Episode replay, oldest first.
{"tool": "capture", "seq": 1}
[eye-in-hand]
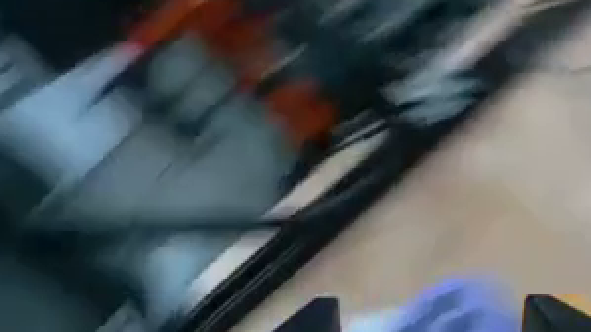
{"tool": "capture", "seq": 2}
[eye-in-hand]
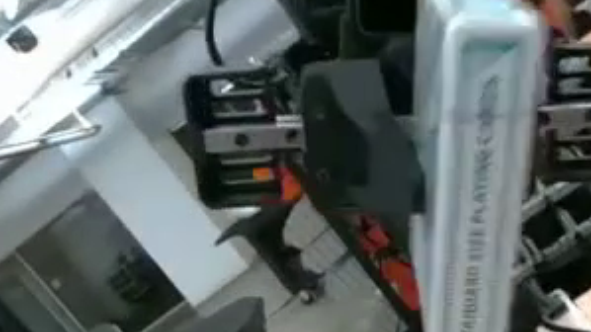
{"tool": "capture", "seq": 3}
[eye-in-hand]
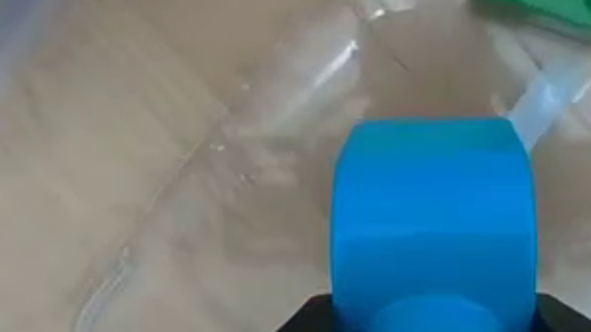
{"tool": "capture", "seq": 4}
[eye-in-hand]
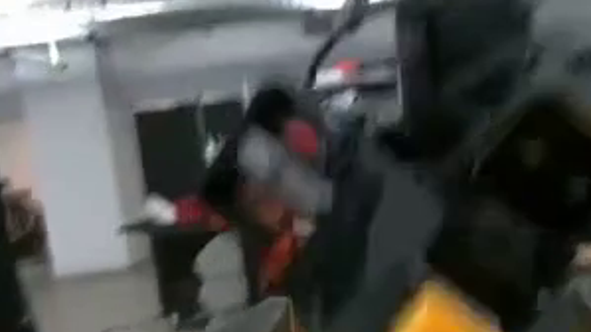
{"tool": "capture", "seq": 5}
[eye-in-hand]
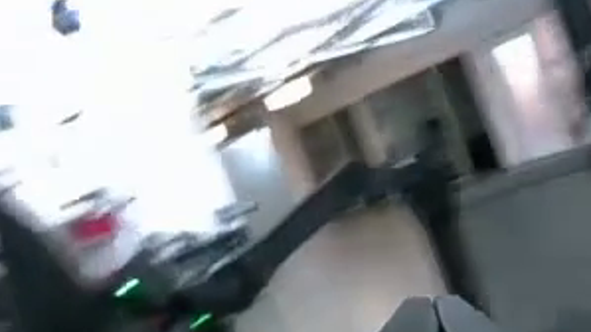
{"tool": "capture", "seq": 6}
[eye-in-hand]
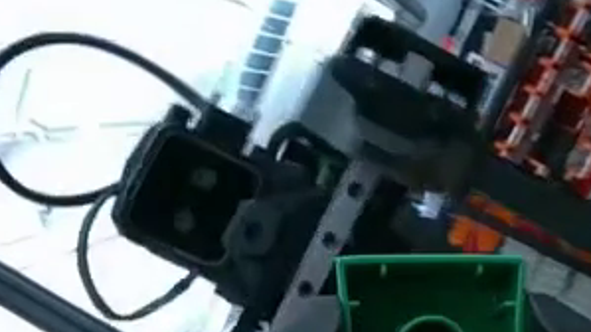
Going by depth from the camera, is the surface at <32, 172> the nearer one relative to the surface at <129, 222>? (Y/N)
N
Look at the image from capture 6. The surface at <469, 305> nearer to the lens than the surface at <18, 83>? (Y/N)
Y
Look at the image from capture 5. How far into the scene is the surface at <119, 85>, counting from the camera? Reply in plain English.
The surface at <119, 85> appears at a camera distance of 442.6 centimeters.
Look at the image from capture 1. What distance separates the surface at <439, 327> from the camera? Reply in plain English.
The surface at <439, 327> sits 36.0 centimeters from the camera.
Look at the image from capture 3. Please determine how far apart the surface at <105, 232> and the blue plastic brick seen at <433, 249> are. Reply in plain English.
The estimated distance from the blue plastic brick seen at <433, 249> to the surface at <105, 232> is 9.9 centimeters.
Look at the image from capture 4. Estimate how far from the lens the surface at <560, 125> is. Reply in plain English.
The depth of the surface at <560, 125> is 19.7 centimeters.
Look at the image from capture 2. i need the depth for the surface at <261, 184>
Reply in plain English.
The surface at <261, 184> has a depth from the camera of 26.8 centimeters.
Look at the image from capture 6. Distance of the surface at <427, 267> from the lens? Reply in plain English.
The z-distance from the camera to the surface at <427, 267> is 10.2 centimeters.
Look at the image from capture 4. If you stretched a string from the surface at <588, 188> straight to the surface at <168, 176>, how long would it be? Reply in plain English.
The surface at <588, 188> and the surface at <168, 176> are 457.1 centimeters apart.
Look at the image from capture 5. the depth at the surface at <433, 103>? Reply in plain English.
The surface at <433, 103> appears at a camera distance of 524.5 centimeters.
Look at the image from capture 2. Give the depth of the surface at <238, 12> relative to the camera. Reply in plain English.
Looking through the camera, the surface at <238, 12> is about 472.5 centimeters away.
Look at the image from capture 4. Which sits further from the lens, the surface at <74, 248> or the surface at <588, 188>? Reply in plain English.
Of the two, the surface at <588, 188> and the surface at <74, 248>, the farther is the surface at <74, 248>.
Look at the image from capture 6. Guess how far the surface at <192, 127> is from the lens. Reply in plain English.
The surface at <192, 127> appears at a camera distance of 25.7 centimeters.
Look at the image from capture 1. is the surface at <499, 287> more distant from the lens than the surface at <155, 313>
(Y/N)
N
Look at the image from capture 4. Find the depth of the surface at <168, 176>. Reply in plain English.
Along the camera's viewing axis, the surface at <168, 176> is 466.4 centimeters out.
